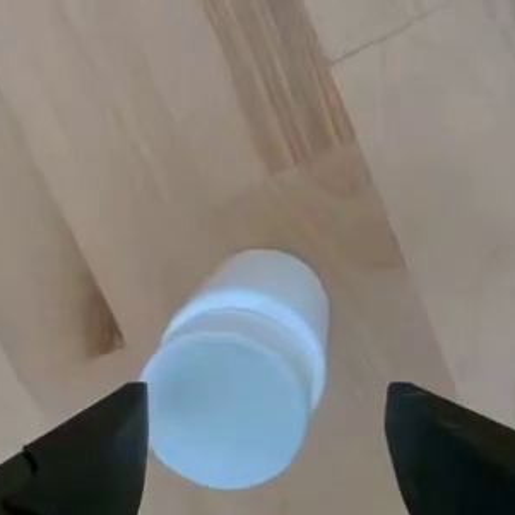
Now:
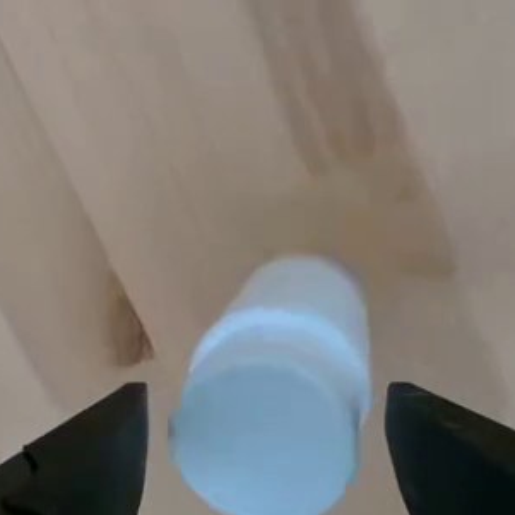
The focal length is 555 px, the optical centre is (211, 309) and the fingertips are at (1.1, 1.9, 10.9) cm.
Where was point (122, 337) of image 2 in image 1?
[93, 328]
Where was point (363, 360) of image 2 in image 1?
[321, 344]
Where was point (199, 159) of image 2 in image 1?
[167, 160]
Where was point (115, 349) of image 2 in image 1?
[87, 340]
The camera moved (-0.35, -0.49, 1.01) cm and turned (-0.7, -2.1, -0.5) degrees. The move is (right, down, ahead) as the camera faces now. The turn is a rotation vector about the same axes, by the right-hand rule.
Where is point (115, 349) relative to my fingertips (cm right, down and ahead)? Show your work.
Match in image 1: (87, 340)
Lens distortion: small
Corrected for the turn = (87, 340) rotated by (0.7, 2.1, 0.5) degrees = (108, 332)
Parallax in y = 332 - 349 = -17 px
Pixels from centre = 332 - 309 = 23 px
Depth = (focal length * move down - pixels from centre * move ahead) / parallax = (555 * (-0.49) - 23 * 1.01) / (-17) = (-271.95 - 23.23) / (-17) = -295.18 / (-17) = 17.4 cm
Right of the camera = (x - centre x) * depth / focal length = (115 - 211) * 17.4 / 555 = -3.0 cm
Down from the camera = (y - centre y) * depth / focal length = (349 - 309) * 17.4 / 555 = 1.3 cm
Offset = (right, down, depth) - fingertips = (-3.0, 1.3, 17.4) - (1.1, 1.9, 10.9) = (-4.1, -0.6, 6.5) cm
Would closing now pinch that exact spot? no
